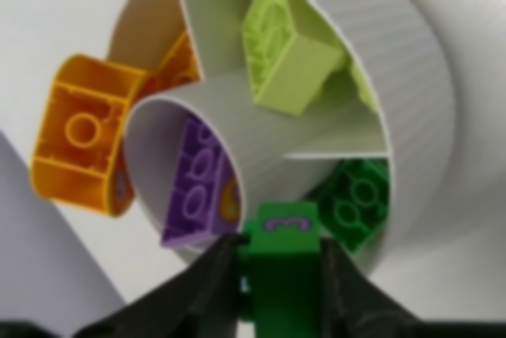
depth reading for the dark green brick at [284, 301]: 9.1cm.
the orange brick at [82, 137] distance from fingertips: 9.4cm.
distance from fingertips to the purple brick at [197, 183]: 5.4cm.
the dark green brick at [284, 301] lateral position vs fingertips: 0.3cm right.
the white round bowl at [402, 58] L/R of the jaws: Right.
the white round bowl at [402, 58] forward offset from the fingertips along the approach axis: 5.3cm.
